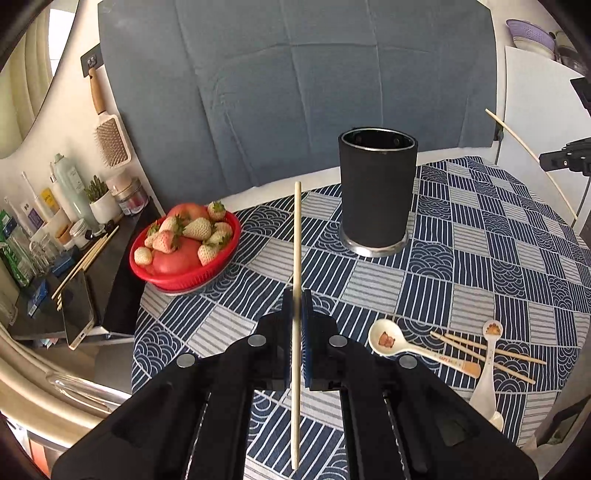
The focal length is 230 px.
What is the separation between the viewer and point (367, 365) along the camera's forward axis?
6.6 cm

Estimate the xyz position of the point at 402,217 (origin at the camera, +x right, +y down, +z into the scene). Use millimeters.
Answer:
(154, -32, 298)

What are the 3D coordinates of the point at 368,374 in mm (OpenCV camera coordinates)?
(24, 43, 61)

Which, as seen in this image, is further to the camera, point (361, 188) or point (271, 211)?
point (271, 211)

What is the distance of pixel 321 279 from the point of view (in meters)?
0.311

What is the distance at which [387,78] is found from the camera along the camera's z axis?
1.343ft

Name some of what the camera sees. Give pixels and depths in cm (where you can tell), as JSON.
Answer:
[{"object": "dark side shelf", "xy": [114, 263], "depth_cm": 30.4}, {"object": "blue padded panel", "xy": [295, 74], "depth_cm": 37.6}, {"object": "pale chopstick", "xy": [296, 240]}, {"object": "holder", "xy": [376, 192], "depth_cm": 26.4}]

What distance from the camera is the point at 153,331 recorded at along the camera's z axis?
274 mm

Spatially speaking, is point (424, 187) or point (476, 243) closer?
point (476, 243)

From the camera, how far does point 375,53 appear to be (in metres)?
0.365

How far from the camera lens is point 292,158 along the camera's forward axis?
1.660 feet

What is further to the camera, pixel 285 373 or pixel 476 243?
pixel 476 243

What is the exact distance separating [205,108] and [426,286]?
0.504m

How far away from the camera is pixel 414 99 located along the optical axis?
0.454 meters

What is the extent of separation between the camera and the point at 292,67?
1.199 feet

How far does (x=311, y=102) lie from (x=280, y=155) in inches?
5.59

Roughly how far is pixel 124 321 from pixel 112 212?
0.272 m

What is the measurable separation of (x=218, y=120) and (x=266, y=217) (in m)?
0.232
